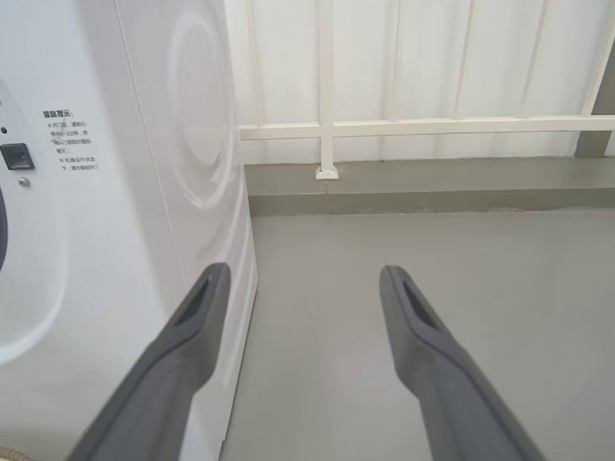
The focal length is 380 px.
1. Estimate the camera's range to point (254, 213).
Approx. 1075 millimeters.
2. In terms of distance from the camera, does point (118, 83) exceed the white railing @ (494, 124)?
No.
3. Which one is closer up, point (348, 177) or point (130, 244)?
Point (130, 244).
4. Point (130, 244) from the white railing @ (494, 124), distance?
Approx. 1039 millimeters.
5. Point (477, 190): less than 1400 millimeters from camera?
Yes.
6. What's the distance from my viewpoint to point (483, 172)?
Approx. 1104 millimeters.
7. What's the depth of point (464, 203) in this frame?
Approx. 1048 millimeters.
